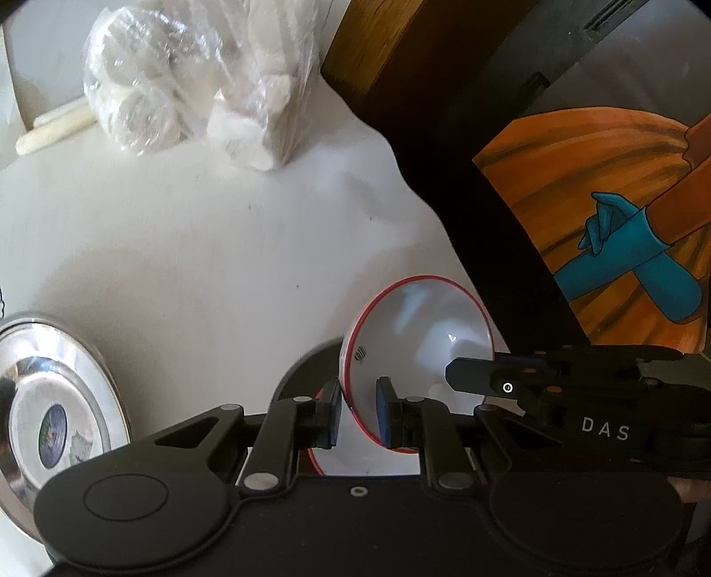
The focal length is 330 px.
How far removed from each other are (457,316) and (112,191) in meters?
0.291

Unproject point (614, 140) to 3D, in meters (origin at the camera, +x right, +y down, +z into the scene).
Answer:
(0.357, -0.239, 0.317)

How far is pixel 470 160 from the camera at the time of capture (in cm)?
53.2

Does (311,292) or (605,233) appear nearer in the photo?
(311,292)

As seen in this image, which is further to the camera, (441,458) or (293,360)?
(293,360)

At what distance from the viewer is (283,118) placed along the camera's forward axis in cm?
21.4

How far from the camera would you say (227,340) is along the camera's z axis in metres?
0.227

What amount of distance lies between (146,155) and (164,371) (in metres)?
0.196

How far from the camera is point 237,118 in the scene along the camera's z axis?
0.640 ft

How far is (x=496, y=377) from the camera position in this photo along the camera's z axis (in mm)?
161

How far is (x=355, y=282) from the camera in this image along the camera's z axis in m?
0.279

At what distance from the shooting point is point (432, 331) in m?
0.179

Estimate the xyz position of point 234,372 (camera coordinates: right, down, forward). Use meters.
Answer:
(-0.092, 0.046, 0.224)

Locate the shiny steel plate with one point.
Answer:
(53,400)

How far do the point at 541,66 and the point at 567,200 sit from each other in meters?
0.220

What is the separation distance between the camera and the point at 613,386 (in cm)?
10.8

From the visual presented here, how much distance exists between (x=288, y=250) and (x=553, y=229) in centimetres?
45.8

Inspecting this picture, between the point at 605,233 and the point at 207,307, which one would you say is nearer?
the point at 207,307
